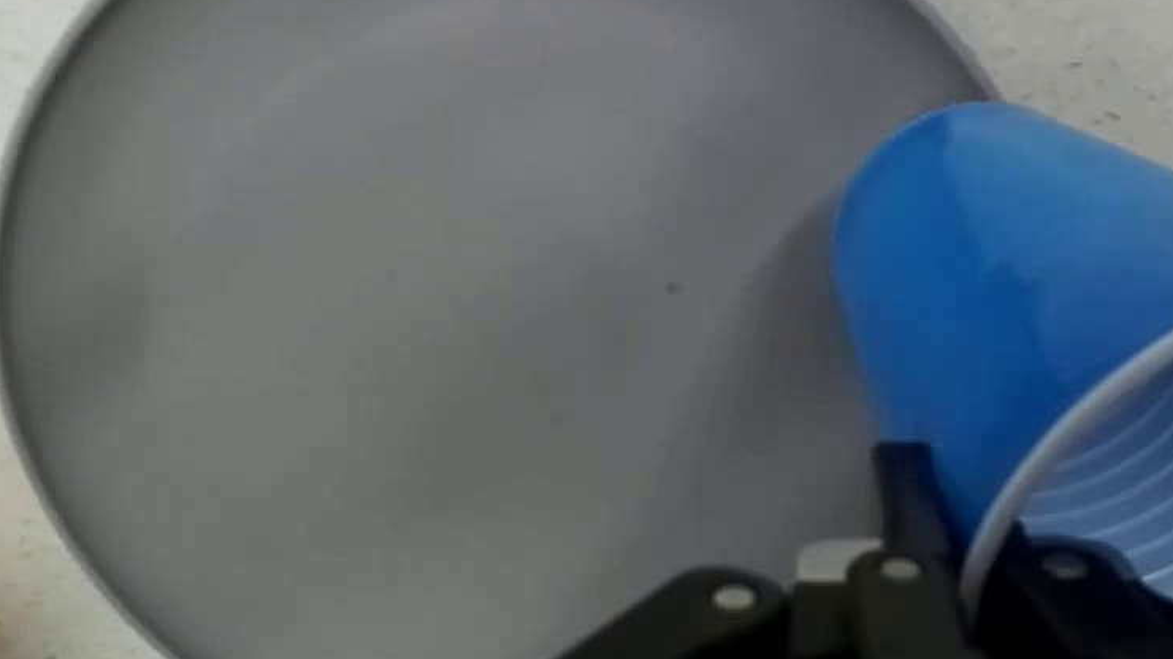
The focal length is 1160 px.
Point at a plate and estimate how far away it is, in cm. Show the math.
Pixel: (458, 113)
Endpoints: (27, 463), (943, 27)
Apparent size = sqrt((943 - 27)^2 + (463 - 27)^2) = 1014 px
Actual size ≈ 25.2 cm
Depth = focal length * actual size / apparent size = 1160 * 25.2 / 1014 = 28.8 cm
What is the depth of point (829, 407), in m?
0.299
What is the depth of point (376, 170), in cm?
27.4
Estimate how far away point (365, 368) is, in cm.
29.5
